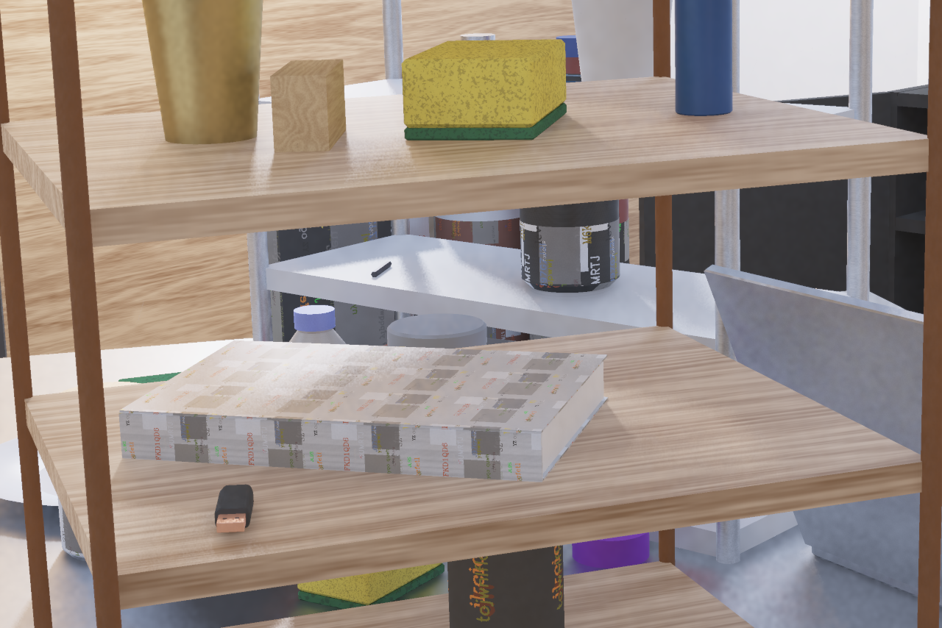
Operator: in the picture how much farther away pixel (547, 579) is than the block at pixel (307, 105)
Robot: about 6.9in
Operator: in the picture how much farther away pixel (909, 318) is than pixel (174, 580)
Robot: about 9.6in
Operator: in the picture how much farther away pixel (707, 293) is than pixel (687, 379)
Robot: about 12.2in
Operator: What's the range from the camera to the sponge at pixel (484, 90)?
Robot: about 37.2in
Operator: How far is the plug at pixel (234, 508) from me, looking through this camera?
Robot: about 34.6in
